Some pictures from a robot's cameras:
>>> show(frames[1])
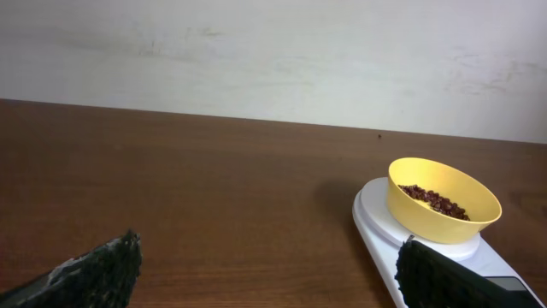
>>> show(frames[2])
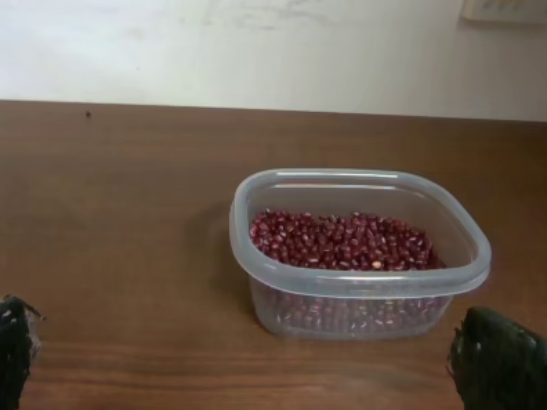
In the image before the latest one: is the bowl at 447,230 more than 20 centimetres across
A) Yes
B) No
B) No
